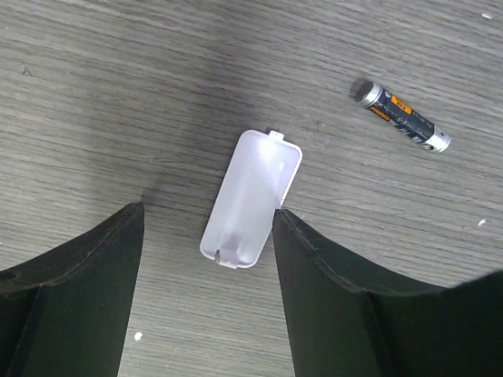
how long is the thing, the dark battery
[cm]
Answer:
roughly 4.5 centimeters
